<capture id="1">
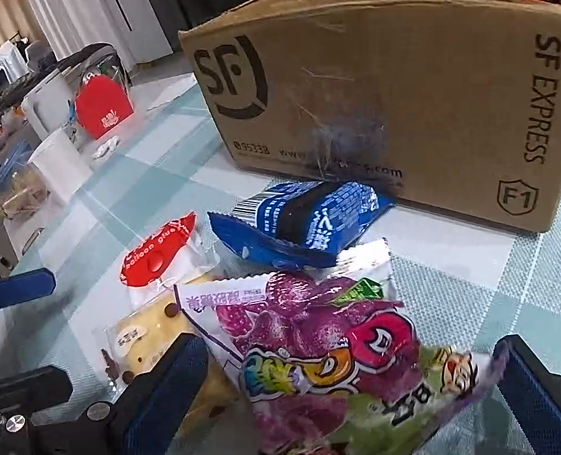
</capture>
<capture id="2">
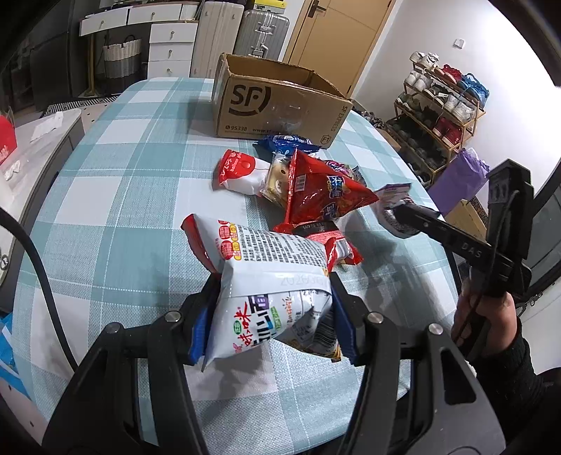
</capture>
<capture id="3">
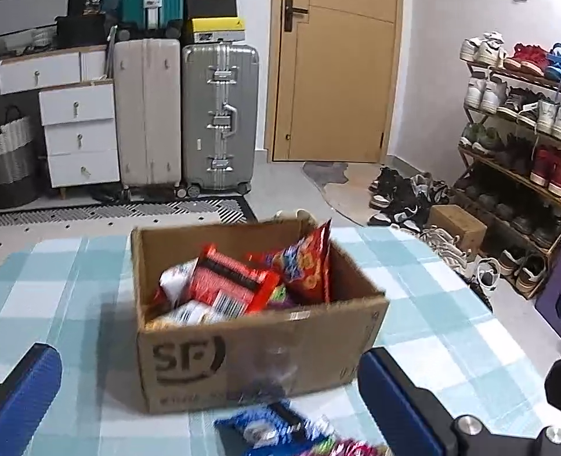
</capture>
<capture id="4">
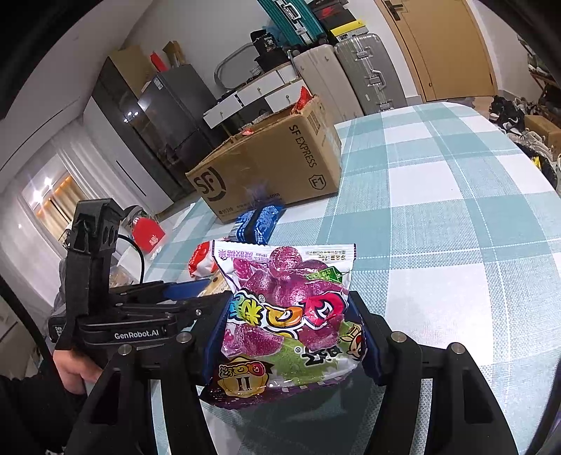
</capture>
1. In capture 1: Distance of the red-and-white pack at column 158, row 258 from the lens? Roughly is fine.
I'd estimate 18 centimetres.
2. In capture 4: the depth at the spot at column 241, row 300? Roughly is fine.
The depth is 10 centimetres.
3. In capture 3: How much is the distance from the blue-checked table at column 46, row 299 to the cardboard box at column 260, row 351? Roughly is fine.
I get 32 centimetres.
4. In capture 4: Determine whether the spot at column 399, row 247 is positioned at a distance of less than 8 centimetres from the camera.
Nope
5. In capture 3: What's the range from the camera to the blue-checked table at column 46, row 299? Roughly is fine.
Around 40 centimetres.
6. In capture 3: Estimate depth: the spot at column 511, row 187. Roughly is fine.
I'd say 183 centimetres.
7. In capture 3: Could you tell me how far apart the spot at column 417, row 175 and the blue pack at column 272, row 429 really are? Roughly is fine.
Approximately 258 centimetres.
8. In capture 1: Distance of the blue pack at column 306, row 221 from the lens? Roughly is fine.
It's 14 centimetres away.
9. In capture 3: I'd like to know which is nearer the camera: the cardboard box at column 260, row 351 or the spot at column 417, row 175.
The cardboard box at column 260, row 351 sits closer.
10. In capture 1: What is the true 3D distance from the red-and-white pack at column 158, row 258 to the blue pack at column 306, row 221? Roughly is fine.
Straight line: 9 centimetres.
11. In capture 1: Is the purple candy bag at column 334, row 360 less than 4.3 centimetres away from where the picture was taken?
Nope
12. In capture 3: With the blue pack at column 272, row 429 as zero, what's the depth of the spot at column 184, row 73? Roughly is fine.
130 centimetres more distance.
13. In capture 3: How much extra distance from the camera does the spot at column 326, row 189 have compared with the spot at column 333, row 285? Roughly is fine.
197 centimetres.
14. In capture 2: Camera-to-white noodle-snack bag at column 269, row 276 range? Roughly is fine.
It's roughly 9 centimetres from the lens.
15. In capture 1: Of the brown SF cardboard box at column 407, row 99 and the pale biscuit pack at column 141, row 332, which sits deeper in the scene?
I'd go with the pale biscuit pack.
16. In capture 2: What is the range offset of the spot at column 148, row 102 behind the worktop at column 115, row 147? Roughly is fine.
About 11 centimetres.
